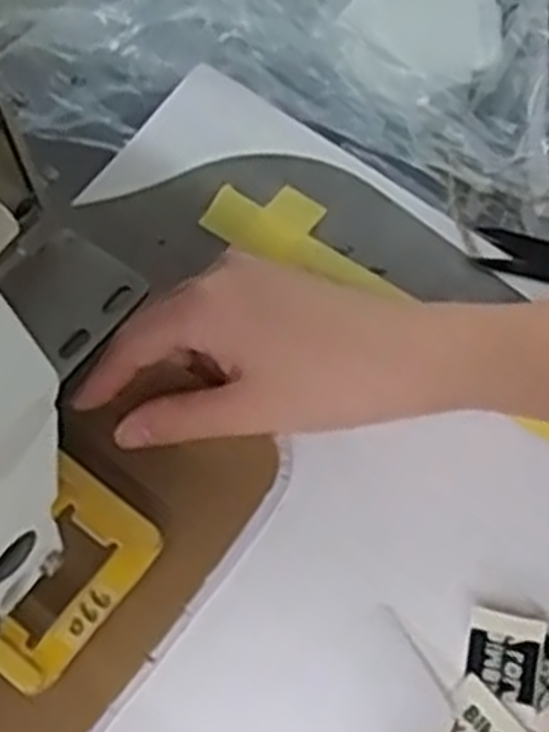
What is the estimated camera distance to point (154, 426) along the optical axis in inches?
16.36

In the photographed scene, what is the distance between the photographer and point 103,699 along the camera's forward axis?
40.2 centimetres

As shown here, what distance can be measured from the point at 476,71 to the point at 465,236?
95mm

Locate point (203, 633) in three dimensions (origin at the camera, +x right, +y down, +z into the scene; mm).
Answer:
(-26, 98, 408)

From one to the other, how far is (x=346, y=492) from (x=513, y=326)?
94 mm

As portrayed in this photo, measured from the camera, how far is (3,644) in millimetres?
390

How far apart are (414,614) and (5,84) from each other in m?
0.42

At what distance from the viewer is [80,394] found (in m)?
0.43

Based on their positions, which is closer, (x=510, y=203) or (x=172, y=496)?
(x=172, y=496)

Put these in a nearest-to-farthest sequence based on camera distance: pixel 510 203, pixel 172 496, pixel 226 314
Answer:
pixel 226 314 → pixel 172 496 → pixel 510 203

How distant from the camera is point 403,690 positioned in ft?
1.30

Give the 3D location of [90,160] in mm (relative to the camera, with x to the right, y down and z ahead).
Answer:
(-99, -111, 569)

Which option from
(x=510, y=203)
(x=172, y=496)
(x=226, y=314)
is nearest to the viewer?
(x=226, y=314)

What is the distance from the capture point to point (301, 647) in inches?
15.93

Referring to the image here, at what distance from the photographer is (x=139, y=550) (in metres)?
0.41

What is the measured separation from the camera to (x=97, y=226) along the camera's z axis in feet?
1.60

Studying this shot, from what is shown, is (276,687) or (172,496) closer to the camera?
(276,687)

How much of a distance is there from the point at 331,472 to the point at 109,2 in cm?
27.8

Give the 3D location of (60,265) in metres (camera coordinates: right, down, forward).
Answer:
(-0.089, -0.043, 0.448)

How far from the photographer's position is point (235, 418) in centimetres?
40.6

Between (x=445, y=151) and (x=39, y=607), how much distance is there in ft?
0.86

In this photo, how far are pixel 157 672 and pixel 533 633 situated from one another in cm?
13.7

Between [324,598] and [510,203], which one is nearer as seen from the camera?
[324,598]
